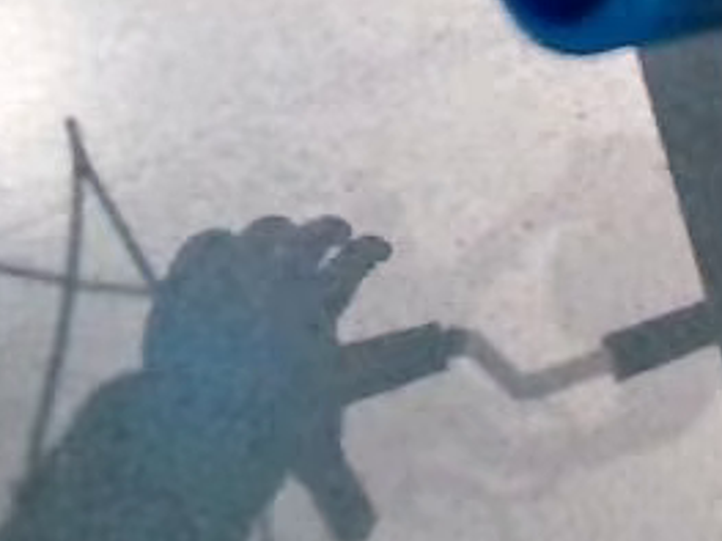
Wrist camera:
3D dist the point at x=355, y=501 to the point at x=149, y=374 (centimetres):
10
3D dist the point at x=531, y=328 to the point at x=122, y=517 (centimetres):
19
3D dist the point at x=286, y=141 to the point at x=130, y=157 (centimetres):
6
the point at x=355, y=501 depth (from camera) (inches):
15
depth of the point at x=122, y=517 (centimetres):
35
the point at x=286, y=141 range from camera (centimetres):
38
